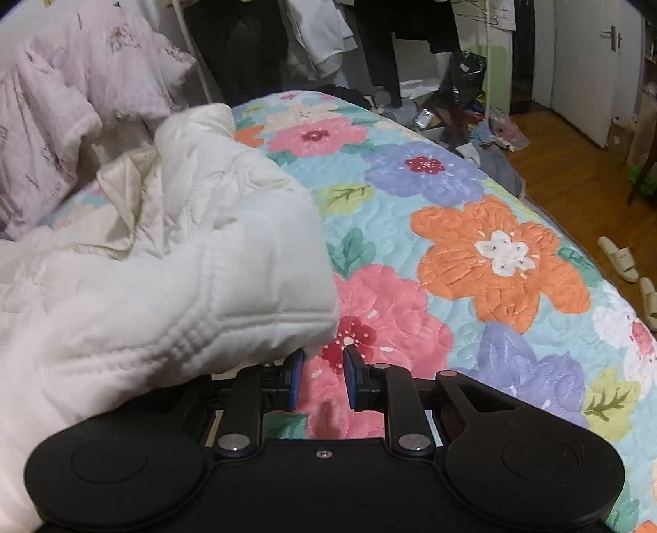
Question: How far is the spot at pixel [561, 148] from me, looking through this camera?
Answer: 1.437 m.

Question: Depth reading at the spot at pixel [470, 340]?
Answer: 0.215 m.

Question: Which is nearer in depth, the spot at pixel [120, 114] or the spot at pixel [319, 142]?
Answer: The spot at pixel [319, 142].

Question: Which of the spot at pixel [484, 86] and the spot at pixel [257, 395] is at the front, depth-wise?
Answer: The spot at pixel [257, 395].

